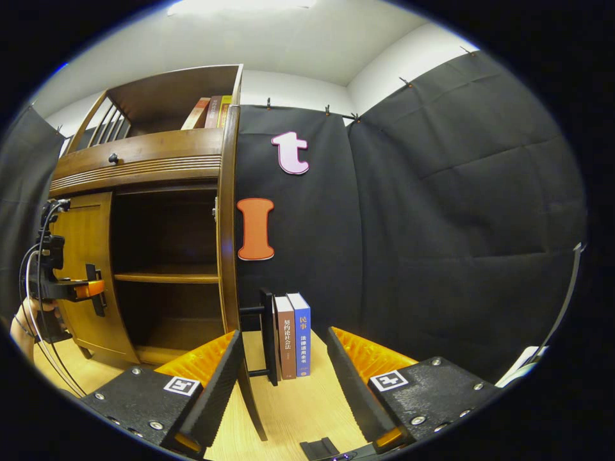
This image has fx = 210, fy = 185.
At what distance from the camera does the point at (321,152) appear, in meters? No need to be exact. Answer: About 1.11 m.
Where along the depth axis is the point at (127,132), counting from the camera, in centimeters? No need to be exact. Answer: About 62 cm.
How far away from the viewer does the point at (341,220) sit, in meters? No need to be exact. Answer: About 1.07 m.
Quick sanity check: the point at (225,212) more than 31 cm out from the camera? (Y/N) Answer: N.
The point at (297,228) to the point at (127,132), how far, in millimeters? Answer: About 1092 mm.
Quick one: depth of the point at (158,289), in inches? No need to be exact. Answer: About 27 in.
